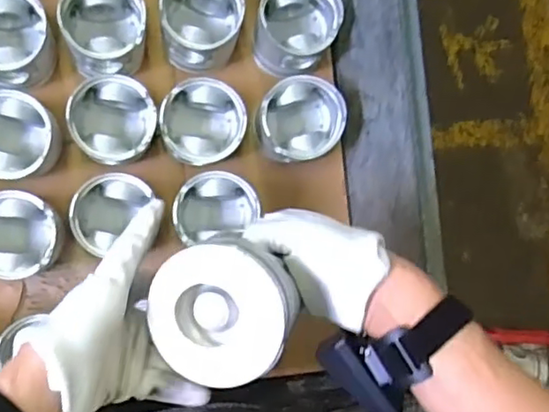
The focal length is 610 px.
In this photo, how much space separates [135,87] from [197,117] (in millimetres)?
84

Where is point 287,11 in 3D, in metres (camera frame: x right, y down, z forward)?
(0.014, -0.229, 0.728)

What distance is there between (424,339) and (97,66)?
18.85 inches

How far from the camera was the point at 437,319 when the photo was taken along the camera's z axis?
0.398 meters

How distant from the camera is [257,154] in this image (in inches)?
29.95

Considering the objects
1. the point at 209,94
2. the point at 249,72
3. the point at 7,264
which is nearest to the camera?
the point at 7,264

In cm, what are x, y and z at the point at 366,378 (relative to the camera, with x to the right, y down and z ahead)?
(6.4, 12.0, 43.3)

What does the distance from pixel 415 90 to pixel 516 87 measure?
0.882m

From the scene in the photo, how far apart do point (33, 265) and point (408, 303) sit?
0.403 metres

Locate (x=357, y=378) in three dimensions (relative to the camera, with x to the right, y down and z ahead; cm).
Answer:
(5.8, 12.1, 43.5)

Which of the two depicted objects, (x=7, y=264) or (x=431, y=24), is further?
(x=431, y=24)

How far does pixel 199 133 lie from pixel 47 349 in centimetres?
40.8

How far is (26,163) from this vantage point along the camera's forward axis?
626mm

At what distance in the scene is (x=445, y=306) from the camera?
1.323 ft

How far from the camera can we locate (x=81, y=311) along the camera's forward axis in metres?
0.363

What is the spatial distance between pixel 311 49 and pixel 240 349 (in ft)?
1.286

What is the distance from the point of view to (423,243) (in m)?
0.597

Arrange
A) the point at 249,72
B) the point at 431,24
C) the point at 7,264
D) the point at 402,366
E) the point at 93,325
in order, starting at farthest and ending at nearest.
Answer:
the point at 431,24 > the point at 249,72 > the point at 7,264 > the point at 402,366 > the point at 93,325

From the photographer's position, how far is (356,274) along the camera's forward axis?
414mm

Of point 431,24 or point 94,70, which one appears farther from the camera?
point 431,24

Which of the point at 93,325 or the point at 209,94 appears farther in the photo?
the point at 209,94

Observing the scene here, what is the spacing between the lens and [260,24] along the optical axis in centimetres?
69.7

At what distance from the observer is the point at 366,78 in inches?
27.61
